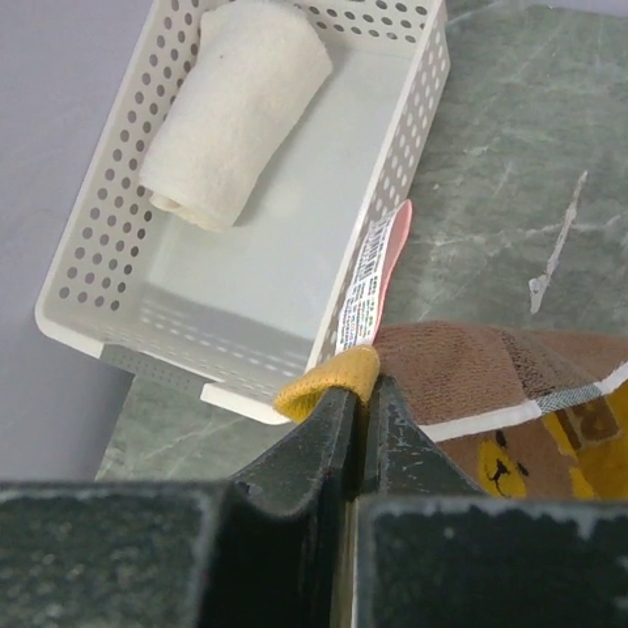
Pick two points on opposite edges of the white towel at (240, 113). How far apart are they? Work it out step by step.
Real span ~ 7.9 cm
Edge pixels: (181, 87), (286, 134)
Apparent span = sqrt((286 - 181)**2 + (134 - 87)**2) = 115 px
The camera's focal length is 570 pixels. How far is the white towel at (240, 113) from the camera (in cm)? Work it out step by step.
Depth = focal length * real span / apparent span = 570 * 7.9 / 115 = 39.2 cm
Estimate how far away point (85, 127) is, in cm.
38.2
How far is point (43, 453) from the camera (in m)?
0.425
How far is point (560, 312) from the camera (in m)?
0.377
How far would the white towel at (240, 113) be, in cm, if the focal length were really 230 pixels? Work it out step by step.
Depth = focal length * real span / apparent span = 230 * 7.9 / 115 = 15.8 cm
